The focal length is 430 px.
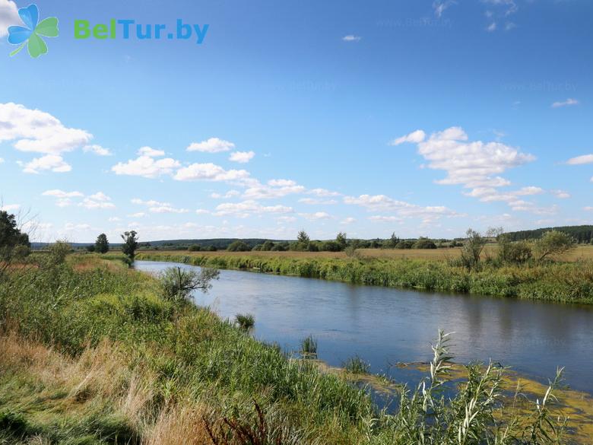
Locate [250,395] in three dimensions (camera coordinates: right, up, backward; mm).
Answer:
(-683, -2565, -6451)

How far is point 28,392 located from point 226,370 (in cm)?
320

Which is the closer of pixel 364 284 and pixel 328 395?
pixel 328 395

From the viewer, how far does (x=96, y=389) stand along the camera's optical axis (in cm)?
574

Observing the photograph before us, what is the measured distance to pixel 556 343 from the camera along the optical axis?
45.7 ft

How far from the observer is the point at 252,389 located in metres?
6.94

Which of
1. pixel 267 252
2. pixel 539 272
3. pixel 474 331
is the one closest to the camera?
pixel 474 331

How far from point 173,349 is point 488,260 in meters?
26.7

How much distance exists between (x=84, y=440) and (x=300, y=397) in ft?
12.1

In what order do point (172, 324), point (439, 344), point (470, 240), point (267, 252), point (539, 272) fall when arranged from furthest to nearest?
point (267, 252)
point (470, 240)
point (539, 272)
point (172, 324)
point (439, 344)

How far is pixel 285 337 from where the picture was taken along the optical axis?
14.5 metres

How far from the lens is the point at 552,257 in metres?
29.0

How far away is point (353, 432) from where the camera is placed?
18.5 feet

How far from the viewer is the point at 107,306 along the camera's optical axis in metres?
13.3

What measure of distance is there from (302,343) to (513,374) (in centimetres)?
584

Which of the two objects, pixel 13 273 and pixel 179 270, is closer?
pixel 13 273

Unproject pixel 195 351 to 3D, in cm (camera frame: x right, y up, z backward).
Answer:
(-213, -271, -910)

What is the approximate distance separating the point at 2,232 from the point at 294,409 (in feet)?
31.4

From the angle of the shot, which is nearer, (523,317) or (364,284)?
(523,317)

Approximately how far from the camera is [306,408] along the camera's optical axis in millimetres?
6553

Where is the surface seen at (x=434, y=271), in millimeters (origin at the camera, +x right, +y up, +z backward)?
(9608, -3450, -30200)

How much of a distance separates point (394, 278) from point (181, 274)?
60.1 ft

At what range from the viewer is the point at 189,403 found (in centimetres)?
511
